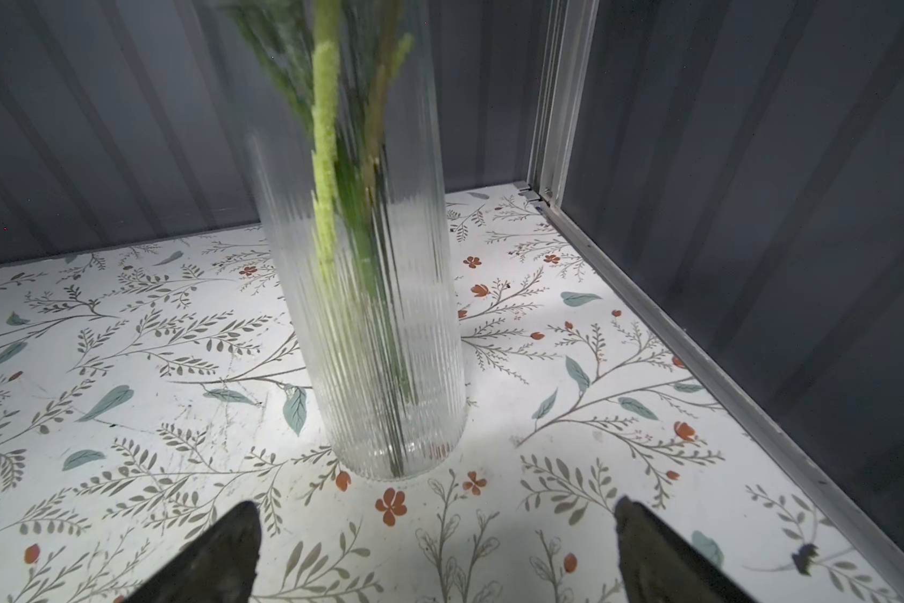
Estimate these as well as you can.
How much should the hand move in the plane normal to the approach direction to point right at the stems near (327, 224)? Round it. 4 cm left, 6 cm up
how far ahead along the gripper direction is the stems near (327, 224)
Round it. 6 cm
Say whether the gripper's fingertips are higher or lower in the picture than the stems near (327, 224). lower
